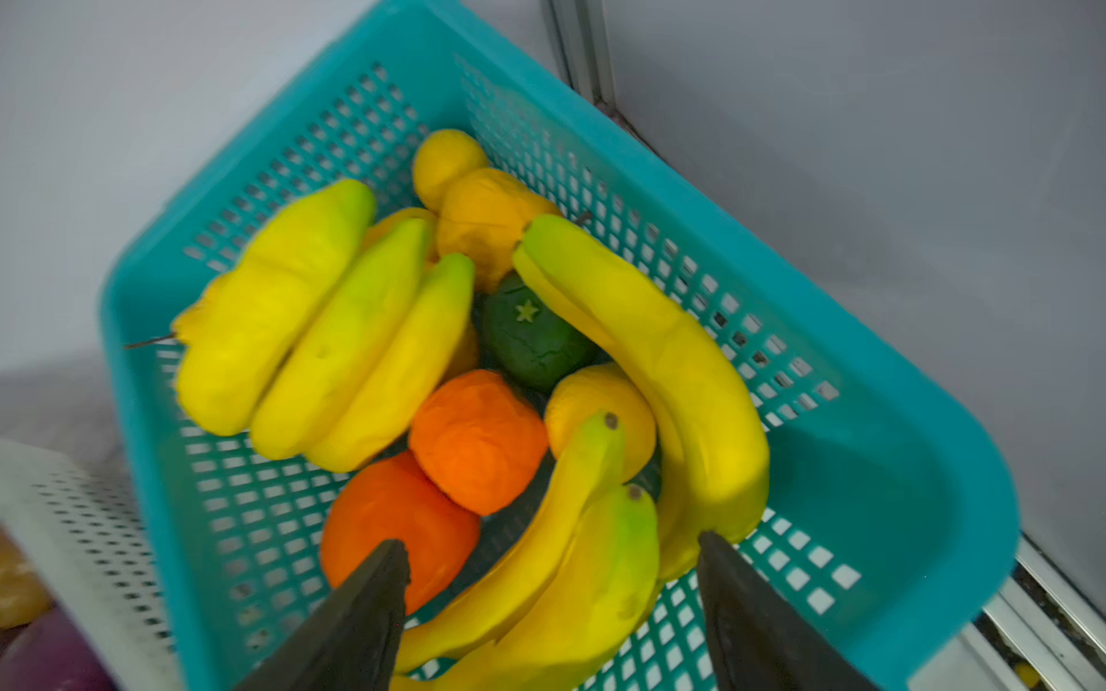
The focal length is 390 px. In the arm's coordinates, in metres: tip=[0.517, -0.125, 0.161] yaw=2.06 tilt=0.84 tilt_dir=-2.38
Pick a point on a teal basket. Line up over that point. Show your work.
Teal basket: pixel (885, 538)
Where the gripper would land: (583, 529)
Gap right in the image ~ 0.094 m
Gap up in the image ~ -0.002 m
Image right, in the arm's axes = (cos(yaw), sin(yaw)) = (cos(2.06), sin(2.06)) = (-0.470, 0.883)
Image up, in the arm's axes = (-sin(yaw), cos(yaw)) = (-0.883, -0.470)
Move = gap right * image right + gap up * image up = 0.094 * (-0.470, 0.883) + (-0.002) * (-0.883, -0.470) = (-0.042, 0.084) m
New position = tip + move = (0.517, -0.125) + (-0.042, 0.084) = (0.475, -0.041) m
Length of the move = sqrt((-0.042)**2 + 0.084**2) = 0.094 m
Already lined up (within 0.02 m)? 0.094 >= 0.02, so no
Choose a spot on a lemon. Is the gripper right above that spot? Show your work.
Lemon: pixel (451, 154)
Where the gripper would land: (583, 529)
Gap right in the image ~ -0.082 m
Gap up in the image ~ 0.199 m
Image right, in the arm's axes = (cos(yaw), sin(yaw)) = (cos(2.06), sin(2.06)) = (-0.470, 0.883)
Image up, in the arm's axes = (-sin(yaw), cos(yaw)) = (-0.883, -0.470)
Move = gap right * image right + gap up * image up = -0.082 * (-0.470, 0.883) + 0.199 * (-0.883, -0.470) = (-0.137, -0.166) m
New position = tip + move = (0.517, -0.125) + (-0.137, -0.166) = (0.380, -0.291) m
Length of the move = sqrt((-0.137)**2 + (-0.166)**2) = 0.215 m
Lined up (within 0.02 m)? 0.215 >= 0.02, so no
